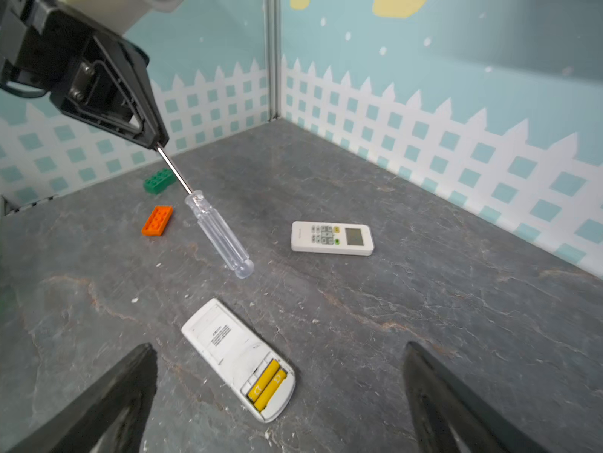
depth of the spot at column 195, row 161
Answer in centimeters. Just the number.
60.7

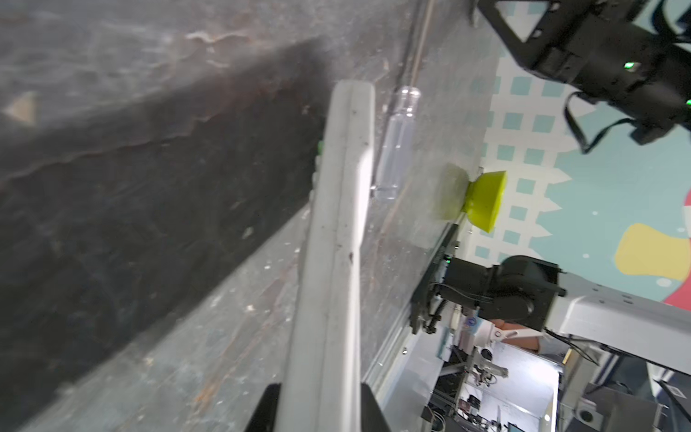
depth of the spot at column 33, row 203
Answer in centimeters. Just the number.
6.4

